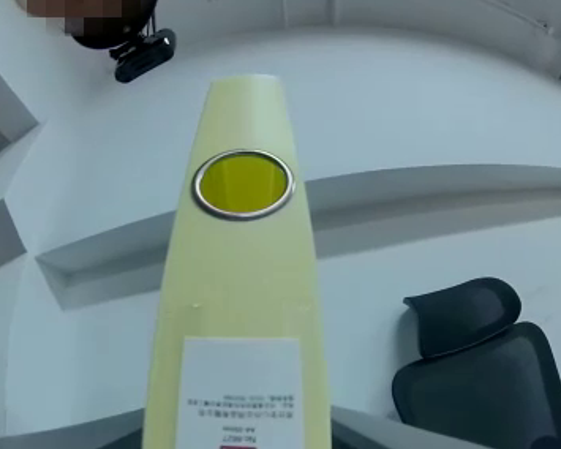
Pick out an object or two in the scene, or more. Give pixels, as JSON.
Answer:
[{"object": "white label", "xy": [234, 433]}]

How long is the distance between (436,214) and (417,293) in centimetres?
31.6

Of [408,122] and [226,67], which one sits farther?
[226,67]

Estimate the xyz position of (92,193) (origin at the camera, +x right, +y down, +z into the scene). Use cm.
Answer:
(-62.2, -13.5, 67.5)

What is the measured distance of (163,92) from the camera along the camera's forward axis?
0.97 meters

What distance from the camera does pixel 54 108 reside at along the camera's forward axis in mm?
849

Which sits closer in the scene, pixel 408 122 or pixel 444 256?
pixel 444 256

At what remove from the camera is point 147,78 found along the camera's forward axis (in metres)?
1.09

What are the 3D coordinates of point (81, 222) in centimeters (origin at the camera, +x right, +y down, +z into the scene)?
(-62.4, -3.9, 61.6)

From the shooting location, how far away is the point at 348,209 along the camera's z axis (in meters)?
0.78

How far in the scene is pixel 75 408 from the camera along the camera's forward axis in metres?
0.41

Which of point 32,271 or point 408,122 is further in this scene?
point 408,122

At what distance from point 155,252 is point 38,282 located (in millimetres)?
434

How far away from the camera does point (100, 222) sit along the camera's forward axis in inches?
23.98

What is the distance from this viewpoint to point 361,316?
1.907ft

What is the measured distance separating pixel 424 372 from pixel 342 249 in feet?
1.28

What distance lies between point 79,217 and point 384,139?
3.283 ft

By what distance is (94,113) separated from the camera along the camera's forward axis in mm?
957
